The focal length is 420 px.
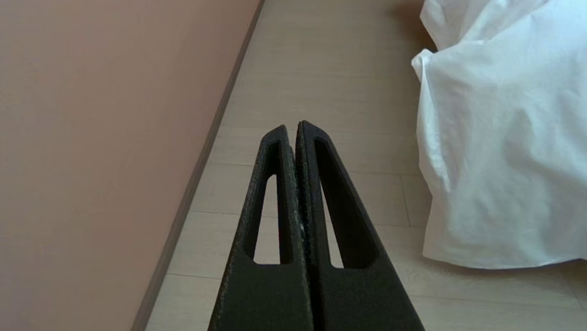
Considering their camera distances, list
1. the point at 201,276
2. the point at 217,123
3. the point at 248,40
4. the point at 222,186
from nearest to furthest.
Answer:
the point at 201,276 < the point at 222,186 < the point at 217,123 < the point at 248,40

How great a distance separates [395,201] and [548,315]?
39.9 centimetres

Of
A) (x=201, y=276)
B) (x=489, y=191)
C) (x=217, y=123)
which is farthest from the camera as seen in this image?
(x=217, y=123)

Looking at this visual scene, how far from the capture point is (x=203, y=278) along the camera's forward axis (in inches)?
35.76

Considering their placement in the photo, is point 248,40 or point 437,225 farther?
point 248,40

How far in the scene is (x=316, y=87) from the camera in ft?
5.278

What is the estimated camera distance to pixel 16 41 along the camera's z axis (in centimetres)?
40.4

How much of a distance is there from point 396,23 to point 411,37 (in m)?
0.203

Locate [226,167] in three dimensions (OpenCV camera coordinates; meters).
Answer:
(-0.197, 0.006, 1.202)

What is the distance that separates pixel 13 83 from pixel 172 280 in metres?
0.601

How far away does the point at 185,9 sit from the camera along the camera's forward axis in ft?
3.146

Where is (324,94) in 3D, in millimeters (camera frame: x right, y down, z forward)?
(113, -264, 1563)

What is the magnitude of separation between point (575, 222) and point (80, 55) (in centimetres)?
83.1

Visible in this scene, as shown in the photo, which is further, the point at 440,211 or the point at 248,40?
the point at 248,40

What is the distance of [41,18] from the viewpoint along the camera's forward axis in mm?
443

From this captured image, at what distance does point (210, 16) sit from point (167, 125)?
1.537ft

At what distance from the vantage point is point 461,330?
0.842 meters

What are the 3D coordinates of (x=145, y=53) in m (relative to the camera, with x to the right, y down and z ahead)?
(-0.273, -0.207, 0.742)

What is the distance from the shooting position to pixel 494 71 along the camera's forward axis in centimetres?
66.3

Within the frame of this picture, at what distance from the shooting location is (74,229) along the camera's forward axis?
0.545 metres

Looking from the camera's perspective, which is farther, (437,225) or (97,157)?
(437,225)

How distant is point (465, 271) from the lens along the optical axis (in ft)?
3.113

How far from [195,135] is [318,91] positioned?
0.629m
